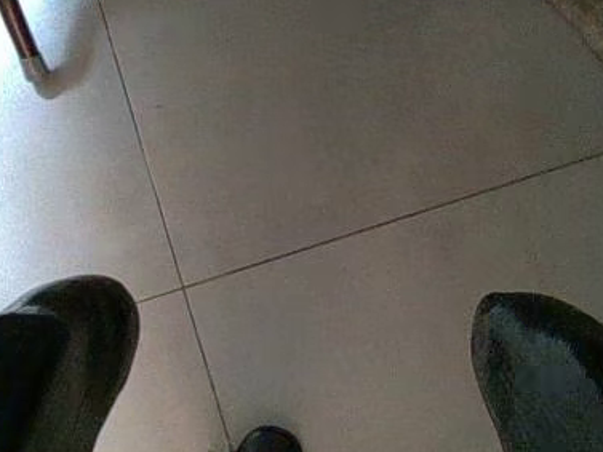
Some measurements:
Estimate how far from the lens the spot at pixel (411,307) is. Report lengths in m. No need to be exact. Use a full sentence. The range from the camera to the spot at pixel (411,307) is 0.62 meters.
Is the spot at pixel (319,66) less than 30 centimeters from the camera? No.
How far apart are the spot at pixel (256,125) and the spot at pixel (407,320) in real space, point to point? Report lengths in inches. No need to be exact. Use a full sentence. The segment joining the spot at pixel (256,125) and the spot at pixel (407,320) has a length of 9 inches.
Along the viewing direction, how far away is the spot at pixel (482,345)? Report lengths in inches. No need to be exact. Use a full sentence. From the lens, the spot at pixel (482,345) is about 4 inches away.
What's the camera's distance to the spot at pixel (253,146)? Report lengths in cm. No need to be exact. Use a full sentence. From the viewpoint of this photo, the spot at pixel (253,146) is 64 centimeters away.
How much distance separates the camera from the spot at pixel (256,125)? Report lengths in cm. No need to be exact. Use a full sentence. The estimated depth of the spot at pixel (256,125) from the camera is 65 centimeters.
